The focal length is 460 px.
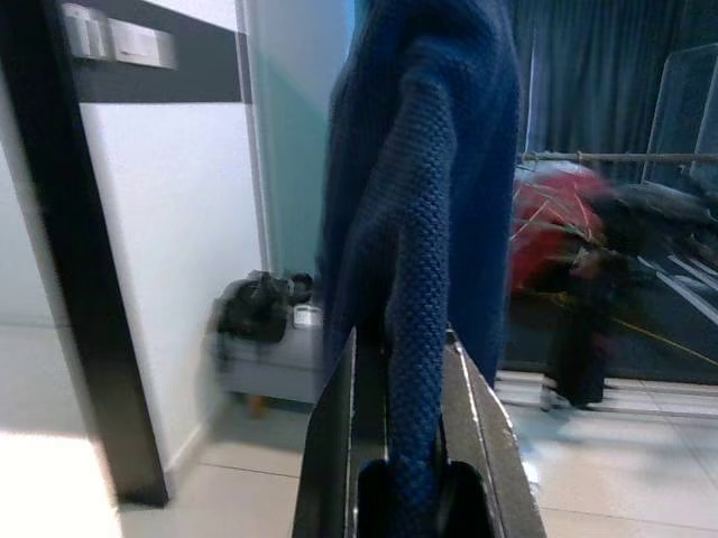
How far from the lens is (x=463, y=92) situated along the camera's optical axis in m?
0.086

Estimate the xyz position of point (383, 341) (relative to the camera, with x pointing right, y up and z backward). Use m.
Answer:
(0.004, -0.013, -0.077)

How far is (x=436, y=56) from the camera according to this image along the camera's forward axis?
8.4 cm

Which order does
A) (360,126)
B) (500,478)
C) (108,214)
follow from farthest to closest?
(108,214), (360,126), (500,478)

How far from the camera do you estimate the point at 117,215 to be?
928mm

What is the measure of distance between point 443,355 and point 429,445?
0.046 feet

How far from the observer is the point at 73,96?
0.853 metres

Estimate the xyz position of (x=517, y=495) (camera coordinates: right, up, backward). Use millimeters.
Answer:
(21, -31, -60)

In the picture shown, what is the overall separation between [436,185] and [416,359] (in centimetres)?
2.8

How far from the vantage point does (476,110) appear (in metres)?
0.091

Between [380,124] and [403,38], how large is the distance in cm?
1.8

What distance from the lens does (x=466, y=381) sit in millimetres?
70

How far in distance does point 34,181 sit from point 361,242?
1.106 metres

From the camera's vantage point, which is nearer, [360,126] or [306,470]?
[306,470]

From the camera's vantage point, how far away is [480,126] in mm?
94

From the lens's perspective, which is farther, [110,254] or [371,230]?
[110,254]

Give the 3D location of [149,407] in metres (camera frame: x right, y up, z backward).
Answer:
(-0.476, -0.321, -1.019)

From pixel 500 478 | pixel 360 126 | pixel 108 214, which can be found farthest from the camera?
pixel 108 214

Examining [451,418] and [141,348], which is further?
[141,348]

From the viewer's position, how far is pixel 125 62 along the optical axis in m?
0.925

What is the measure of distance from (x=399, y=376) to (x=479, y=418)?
0.013 metres

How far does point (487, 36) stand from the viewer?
9.0 cm

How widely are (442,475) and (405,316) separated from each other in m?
0.024
